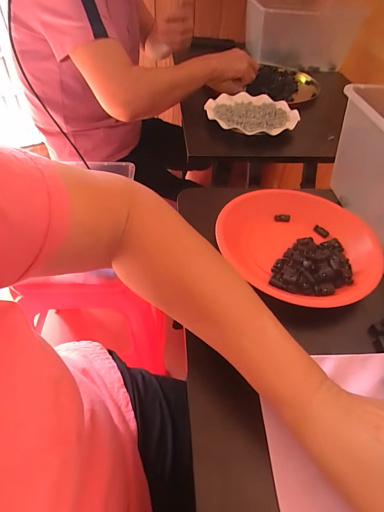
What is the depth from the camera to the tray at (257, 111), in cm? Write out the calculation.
Edge pixels: (204, 107), (300, 120)
Real size across the view ≈ 19.8 cm
Size in pixels = √((300 - 204)² + (120 - 107)²) = 97 px
Focal length ≈ 310 px
Distance = focal length × real size / size in pixels = 310 × 19.8 / 97 = 63.3 cm
